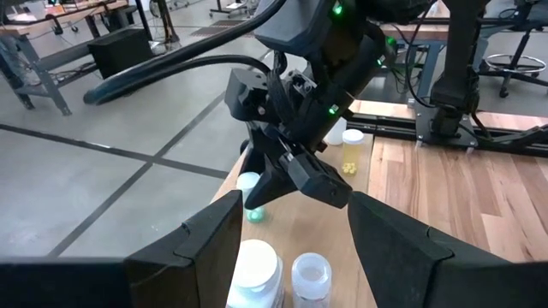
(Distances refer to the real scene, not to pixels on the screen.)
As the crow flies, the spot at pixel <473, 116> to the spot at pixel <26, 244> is 2.14 m.
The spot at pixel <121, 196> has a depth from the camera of 1.79 m.
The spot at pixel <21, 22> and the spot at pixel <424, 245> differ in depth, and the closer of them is the spot at pixel <424, 245>.
